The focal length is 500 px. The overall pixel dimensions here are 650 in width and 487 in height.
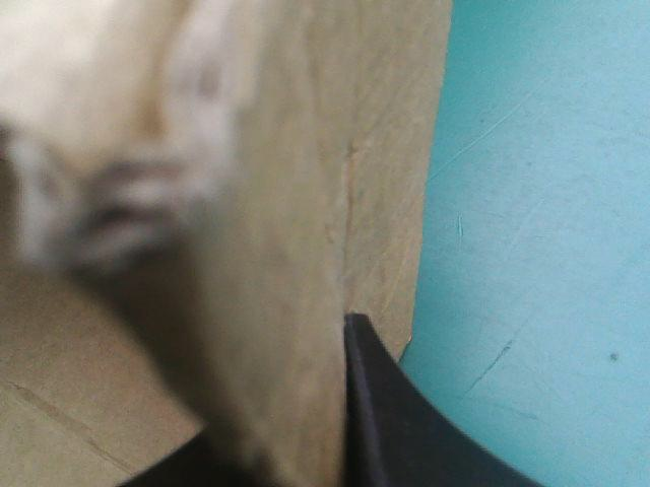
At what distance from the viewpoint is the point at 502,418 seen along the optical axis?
0.608ft

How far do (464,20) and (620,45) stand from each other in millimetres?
71

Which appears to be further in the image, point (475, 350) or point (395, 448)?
point (475, 350)

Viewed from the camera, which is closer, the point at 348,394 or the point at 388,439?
the point at 388,439

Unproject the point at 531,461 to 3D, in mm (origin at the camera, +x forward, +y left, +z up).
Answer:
(179, -73, -85)

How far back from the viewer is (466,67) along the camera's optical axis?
24.2 centimetres

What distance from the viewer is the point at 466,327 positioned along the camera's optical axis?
7.85 inches

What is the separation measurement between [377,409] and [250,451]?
0.073ft

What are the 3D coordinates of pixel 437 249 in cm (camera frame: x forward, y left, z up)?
(21.4, -4.8, -1.2)

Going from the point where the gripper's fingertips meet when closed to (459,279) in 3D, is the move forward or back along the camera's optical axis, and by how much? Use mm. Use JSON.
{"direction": "forward", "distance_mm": 85}

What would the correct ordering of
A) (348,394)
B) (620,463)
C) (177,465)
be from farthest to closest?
1. (620,463)
2. (348,394)
3. (177,465)

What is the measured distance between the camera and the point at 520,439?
0.181 meters

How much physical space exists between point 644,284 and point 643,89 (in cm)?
8.5

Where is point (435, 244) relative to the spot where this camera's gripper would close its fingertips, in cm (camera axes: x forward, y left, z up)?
(9.3, -4.6, 2.2)

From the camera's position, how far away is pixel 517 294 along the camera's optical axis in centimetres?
19.9

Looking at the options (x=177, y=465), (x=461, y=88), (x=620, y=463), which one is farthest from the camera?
(x=461, y=88)

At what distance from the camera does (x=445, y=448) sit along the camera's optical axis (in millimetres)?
68

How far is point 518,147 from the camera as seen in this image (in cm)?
22.1

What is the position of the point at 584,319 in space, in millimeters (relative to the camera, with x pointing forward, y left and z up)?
(191, -98, -38)

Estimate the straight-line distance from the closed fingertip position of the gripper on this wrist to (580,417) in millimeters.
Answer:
114

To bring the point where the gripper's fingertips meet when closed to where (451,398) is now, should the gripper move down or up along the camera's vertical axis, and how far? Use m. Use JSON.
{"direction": "down", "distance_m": 0.036}

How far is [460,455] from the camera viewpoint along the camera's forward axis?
6.7 cm

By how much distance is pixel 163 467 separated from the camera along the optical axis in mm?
62

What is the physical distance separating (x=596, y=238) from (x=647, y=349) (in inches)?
1.72

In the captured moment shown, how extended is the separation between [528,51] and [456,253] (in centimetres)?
10.4

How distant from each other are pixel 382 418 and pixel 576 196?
166mm
